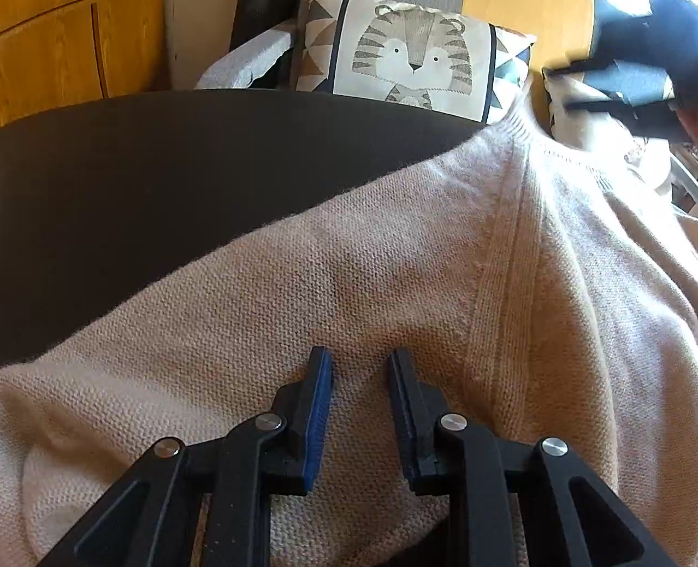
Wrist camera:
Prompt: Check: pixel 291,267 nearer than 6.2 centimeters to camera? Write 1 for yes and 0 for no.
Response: 0

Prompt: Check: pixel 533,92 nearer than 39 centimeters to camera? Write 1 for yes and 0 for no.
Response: 0

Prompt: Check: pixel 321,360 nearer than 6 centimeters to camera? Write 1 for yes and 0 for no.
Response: 0

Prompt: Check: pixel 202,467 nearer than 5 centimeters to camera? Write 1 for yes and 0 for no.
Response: 0

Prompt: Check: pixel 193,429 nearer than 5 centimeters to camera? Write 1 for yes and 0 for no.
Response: 0

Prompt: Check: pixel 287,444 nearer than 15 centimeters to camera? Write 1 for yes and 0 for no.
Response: 1

